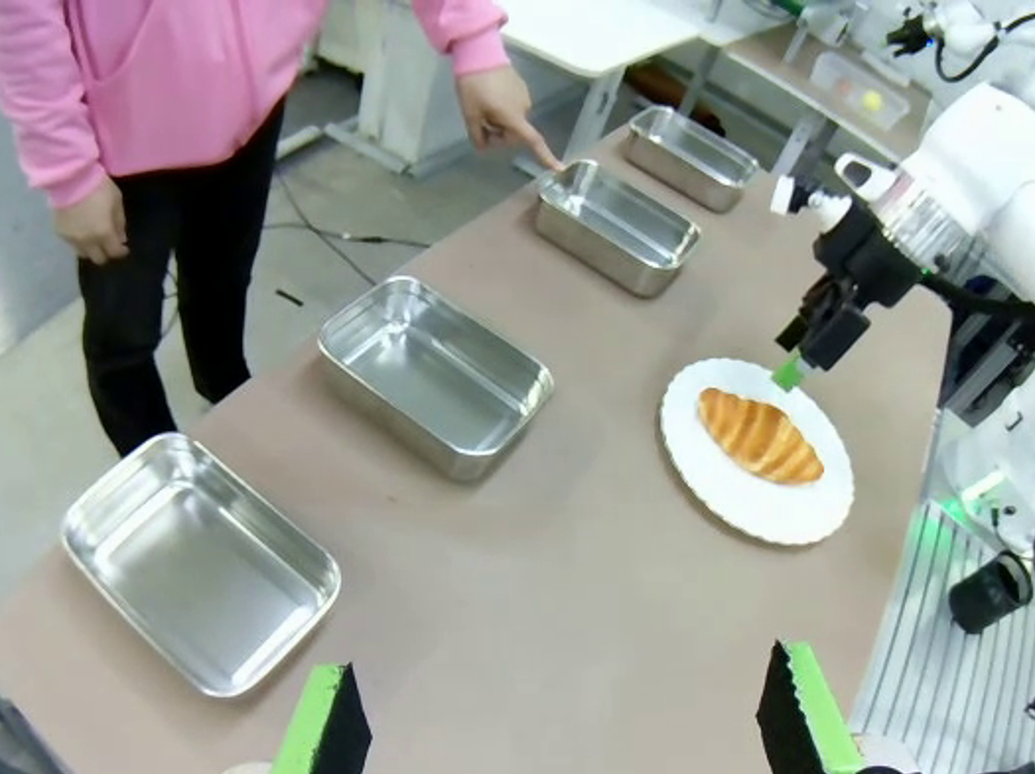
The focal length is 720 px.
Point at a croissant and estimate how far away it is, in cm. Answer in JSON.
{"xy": [756, 434], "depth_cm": 68.3}
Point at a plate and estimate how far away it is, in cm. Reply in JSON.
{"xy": [777, 513], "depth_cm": 65.7}
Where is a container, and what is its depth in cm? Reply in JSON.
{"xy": [426, 373], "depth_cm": 64.3}
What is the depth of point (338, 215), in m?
1.99
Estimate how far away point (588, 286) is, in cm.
78.1
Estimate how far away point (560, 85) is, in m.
2.50
